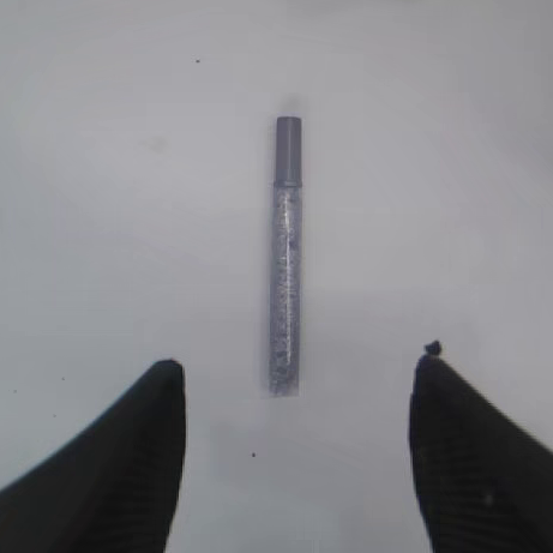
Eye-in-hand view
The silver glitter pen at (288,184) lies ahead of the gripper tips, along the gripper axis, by 16.3 cm.
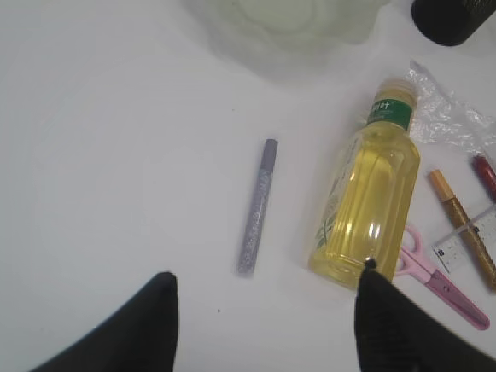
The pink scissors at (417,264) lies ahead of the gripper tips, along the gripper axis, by 23.3 cm.
